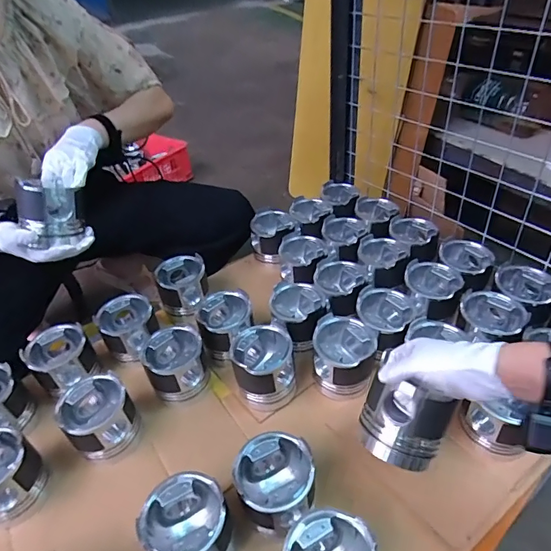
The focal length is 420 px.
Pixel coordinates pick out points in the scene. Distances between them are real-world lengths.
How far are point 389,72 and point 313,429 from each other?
703mm

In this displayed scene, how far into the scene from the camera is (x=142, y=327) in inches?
29.33

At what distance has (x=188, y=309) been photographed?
0.833 metres

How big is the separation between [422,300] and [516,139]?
514 millimetres

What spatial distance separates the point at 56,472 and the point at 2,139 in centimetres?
57.5

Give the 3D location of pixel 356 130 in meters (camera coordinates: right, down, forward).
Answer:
(0.181, -0.326, 0.955)

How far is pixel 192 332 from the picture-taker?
0.706 metres

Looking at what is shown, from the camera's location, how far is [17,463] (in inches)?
22.01

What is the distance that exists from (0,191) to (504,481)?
0.981 meters

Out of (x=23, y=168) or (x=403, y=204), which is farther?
(x=403, y=204)

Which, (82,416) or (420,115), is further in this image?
(420,115)

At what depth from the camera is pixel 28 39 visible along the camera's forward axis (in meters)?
0.734

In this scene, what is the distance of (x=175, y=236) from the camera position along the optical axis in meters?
0.971

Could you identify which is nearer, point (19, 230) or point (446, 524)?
point (446, 524)

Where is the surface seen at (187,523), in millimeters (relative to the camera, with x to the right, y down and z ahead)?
(-109, 306, 523)

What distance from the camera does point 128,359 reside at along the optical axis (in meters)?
0.758

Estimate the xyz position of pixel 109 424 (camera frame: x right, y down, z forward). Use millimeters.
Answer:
(-235, 211, 600)

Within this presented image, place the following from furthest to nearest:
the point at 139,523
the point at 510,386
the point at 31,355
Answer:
1. the point at 31,355
2. the point at 139,523
3. the point at 510,386

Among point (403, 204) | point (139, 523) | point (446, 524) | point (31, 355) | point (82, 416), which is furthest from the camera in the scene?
point (403, 204)

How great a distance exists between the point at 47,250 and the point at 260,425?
437mm

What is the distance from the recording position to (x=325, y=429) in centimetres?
64.8

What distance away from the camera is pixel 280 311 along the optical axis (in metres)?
0.733

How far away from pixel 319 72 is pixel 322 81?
1.00 inches
